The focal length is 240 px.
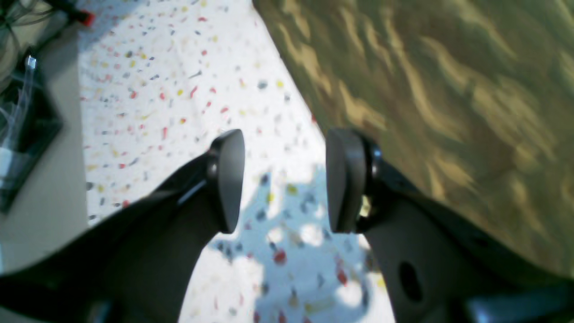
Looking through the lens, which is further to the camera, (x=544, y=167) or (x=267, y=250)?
(x=267, y=250)

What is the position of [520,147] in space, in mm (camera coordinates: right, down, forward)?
(177, -13, 186)

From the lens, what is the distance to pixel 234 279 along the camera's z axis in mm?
252

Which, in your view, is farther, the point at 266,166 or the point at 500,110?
the point at 266,166

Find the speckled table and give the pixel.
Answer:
(180, 90)

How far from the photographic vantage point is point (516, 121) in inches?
7.48

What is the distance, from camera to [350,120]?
242 millimetres

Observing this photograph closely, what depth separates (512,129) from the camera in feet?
0.623

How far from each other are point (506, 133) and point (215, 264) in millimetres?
295

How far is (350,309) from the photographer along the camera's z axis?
0.681 ft

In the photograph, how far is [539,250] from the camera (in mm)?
170

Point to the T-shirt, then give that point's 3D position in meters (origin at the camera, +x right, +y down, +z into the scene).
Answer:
(449, 111), at (0.136, -0.045, 0.210)

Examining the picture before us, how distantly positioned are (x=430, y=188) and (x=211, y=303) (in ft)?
0.796

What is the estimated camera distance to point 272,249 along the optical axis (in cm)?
24.4

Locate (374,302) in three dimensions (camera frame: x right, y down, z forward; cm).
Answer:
(6.9, 11.5, 20.2)

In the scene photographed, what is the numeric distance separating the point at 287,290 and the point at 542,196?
21.7cm

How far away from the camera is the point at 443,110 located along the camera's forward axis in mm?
212

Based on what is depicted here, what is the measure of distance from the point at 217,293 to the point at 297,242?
10.4 cm
